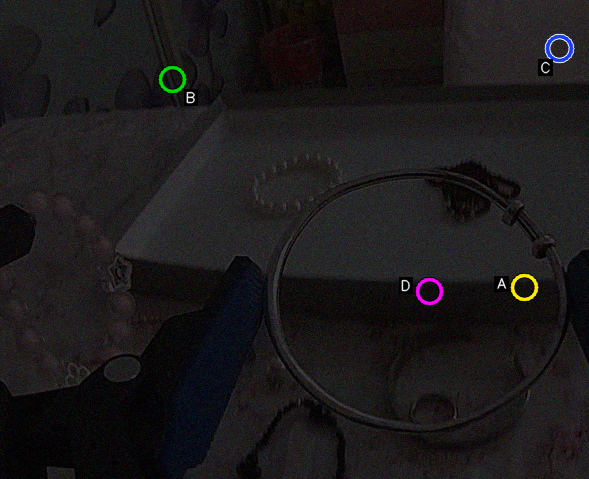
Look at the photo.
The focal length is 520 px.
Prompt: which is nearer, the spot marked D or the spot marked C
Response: The spot marked D.

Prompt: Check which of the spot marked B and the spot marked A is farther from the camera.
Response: The spot marked B.

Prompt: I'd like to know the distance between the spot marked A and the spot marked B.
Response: 1645 mm.

